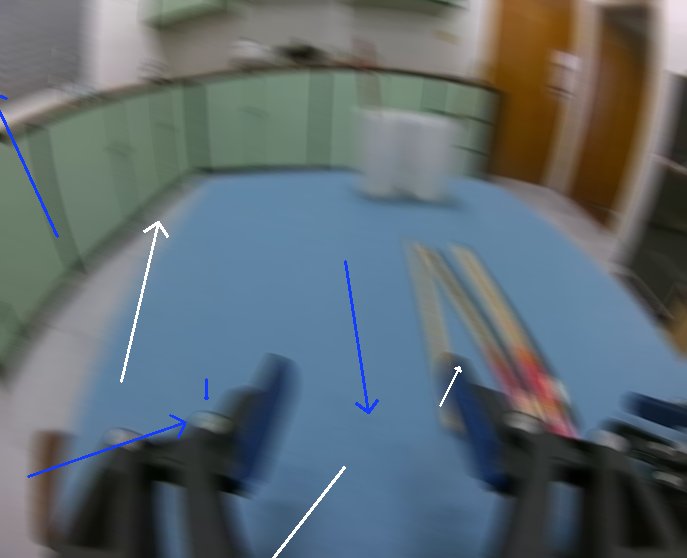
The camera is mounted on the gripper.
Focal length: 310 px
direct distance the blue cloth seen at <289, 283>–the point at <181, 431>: 15.6 cm
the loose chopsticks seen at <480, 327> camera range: 22.7 cm
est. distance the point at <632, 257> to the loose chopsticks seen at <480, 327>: 167.1 cm
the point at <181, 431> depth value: 15.5 cm
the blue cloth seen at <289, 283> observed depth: 27.4 cm
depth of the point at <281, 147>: 202.2 cm
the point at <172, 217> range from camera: 155.7 cm
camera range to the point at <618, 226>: 158.7 cm
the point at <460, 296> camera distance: 26.0 cm
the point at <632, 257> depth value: 112.0 cm
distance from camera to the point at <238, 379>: 19.0 cm
